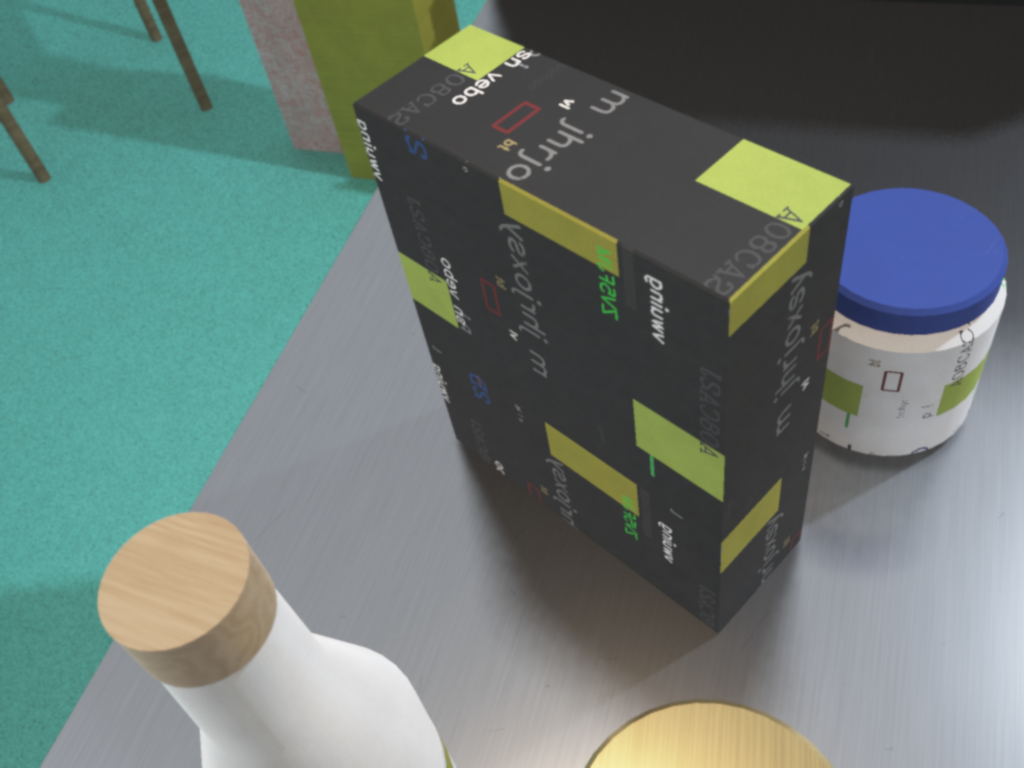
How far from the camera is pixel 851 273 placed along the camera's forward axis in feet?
1.317

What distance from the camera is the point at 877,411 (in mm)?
428

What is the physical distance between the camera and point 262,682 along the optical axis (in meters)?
0.206

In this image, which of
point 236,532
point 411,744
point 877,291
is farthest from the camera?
point 877,291

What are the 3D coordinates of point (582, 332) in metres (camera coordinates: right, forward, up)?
(0.023, 0.333, 0.017)

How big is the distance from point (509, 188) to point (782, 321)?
92 millimetres

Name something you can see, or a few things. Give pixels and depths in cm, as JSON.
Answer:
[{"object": "box", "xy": [616, 305], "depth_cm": 30.6}]

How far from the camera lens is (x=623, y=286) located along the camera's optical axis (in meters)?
0.296

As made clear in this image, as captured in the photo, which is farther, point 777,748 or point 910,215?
point 910,215

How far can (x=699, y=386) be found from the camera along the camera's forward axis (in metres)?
0.301

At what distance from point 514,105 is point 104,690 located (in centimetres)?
30.7

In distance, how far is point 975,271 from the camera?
0.393 meters

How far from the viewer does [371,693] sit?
0.811 ft

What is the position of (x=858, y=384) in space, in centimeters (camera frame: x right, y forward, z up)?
(14.6, 42.1, 0.0)

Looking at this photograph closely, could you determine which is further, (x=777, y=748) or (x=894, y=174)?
(x=894, y=174)

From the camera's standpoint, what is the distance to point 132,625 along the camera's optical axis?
0.188 metres

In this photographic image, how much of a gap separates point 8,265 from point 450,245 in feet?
6.263

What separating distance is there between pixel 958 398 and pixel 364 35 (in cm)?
150.2
